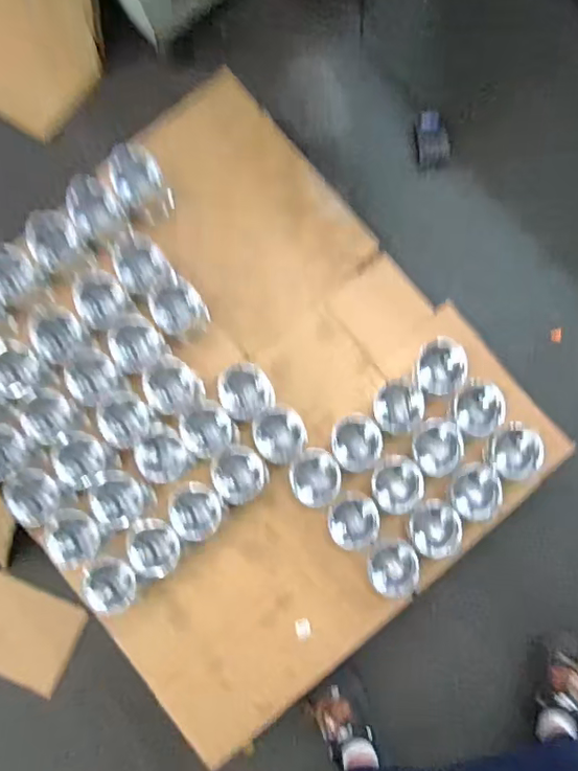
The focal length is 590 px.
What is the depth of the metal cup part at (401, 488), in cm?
109.8
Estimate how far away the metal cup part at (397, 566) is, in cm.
107.3
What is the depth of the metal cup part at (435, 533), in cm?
107.9
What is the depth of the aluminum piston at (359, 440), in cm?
110.7
